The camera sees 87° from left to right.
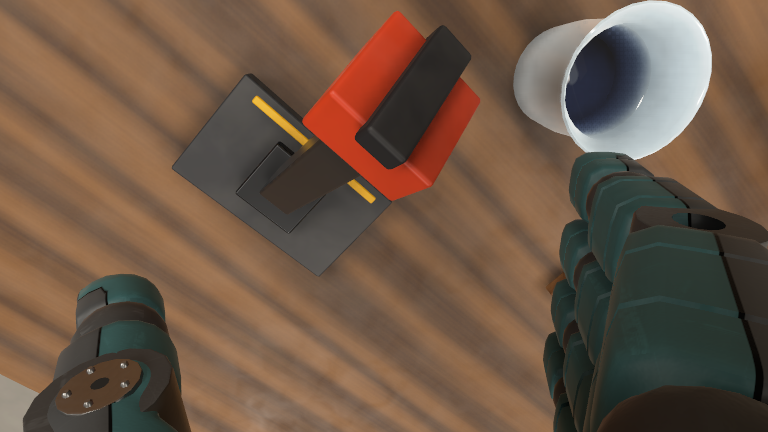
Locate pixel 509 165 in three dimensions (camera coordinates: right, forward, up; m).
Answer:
(0.103, 0.335, 0.041)

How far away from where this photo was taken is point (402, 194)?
16.4cm

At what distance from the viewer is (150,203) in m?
0.323

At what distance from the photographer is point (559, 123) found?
10.23 inches

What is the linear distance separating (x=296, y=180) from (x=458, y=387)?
0.299 metres

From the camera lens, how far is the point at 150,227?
33.1 cm

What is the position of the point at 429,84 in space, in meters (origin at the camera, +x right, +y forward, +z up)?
(0.016, 0.147, 0.047)

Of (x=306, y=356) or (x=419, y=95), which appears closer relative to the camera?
(x=419, y=95)

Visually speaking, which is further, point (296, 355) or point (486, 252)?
point (296, 355)

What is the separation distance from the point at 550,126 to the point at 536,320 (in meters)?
0.202

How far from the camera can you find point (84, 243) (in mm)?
331

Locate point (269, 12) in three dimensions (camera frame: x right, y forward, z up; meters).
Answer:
(-0.079, 0.280, 0.140)

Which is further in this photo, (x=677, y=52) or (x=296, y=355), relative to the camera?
(x=296, y=355)

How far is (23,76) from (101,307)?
245mm

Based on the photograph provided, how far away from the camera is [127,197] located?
0.320 m

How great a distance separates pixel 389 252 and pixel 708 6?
304 millimetres

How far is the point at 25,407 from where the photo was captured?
139.2 centimetres

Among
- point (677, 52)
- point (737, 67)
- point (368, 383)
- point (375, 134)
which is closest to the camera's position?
point (375, 134)

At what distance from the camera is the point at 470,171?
33.4 cm

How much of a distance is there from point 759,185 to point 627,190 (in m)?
0.363

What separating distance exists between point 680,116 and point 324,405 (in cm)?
38.7

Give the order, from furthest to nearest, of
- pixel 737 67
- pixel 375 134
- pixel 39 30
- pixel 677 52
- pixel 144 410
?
pixel 737 67
pixel 39 30
pixel 677 52
pixel 375 134
pixel 144 410

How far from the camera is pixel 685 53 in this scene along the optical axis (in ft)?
0.762
